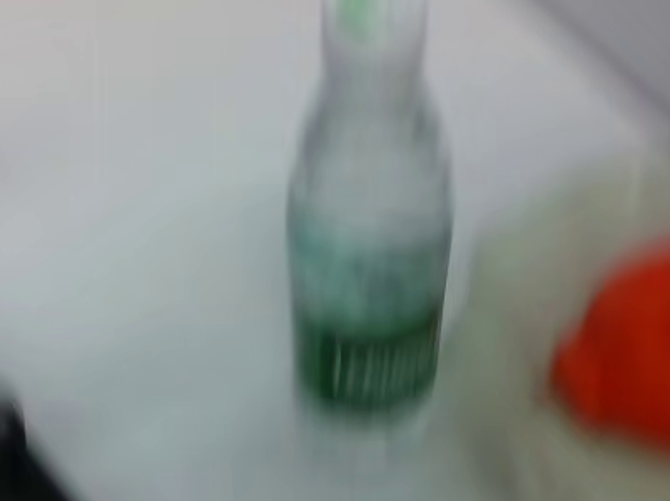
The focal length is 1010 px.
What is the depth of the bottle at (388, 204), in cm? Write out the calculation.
Actual size ≈ 5.7 cm
Opposite edges: (288, 204), (451, 204)
Size in the image = 451 - 288 = 163 px
Depth = focal length * actual size / size in the image = 1010 * 5.7 / 163 = 35.3 cm
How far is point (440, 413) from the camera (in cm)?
44.0
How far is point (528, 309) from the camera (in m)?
0.44
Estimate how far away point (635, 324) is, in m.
0.39
